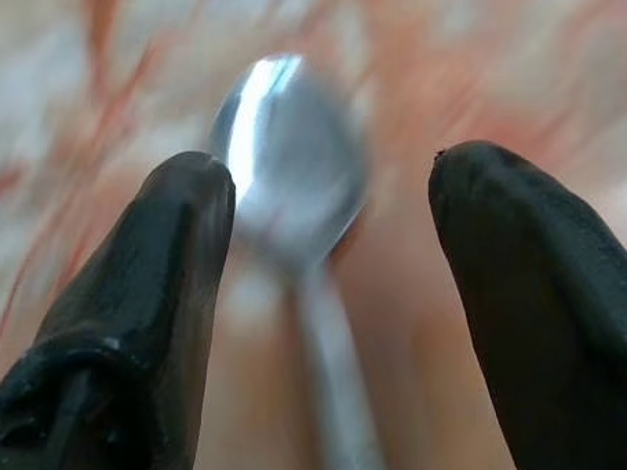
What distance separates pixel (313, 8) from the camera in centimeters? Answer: approx. 21.0 cm
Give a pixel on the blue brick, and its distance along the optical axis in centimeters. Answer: This photo doesn't show any blue brick.
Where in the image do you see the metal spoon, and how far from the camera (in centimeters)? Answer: (290, 156), 13.5 cm
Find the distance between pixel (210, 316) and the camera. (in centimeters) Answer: approx. 8.6 cm
